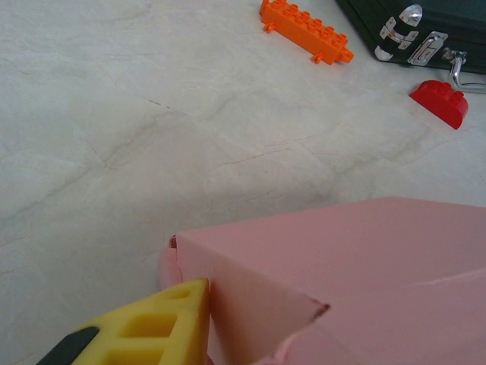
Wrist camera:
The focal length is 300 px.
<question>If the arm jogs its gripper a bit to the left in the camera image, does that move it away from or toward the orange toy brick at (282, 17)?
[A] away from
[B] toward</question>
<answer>[A]</answer>
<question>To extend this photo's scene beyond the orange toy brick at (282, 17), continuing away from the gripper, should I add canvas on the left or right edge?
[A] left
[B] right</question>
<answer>[B]</answer>
